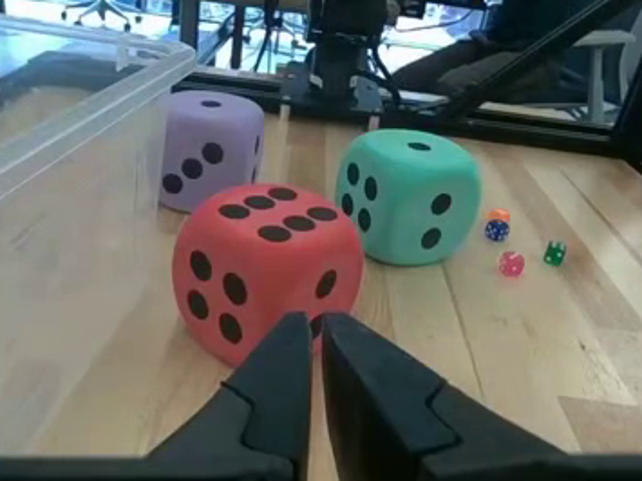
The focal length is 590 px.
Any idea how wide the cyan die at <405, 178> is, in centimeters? 10.6 centimeters
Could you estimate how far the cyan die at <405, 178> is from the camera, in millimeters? 399 millimeters
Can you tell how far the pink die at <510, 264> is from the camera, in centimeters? 44.0 centimeters
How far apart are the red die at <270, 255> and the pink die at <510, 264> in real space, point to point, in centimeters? 24.0 centimeters
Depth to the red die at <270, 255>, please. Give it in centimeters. 28.4 centimeters
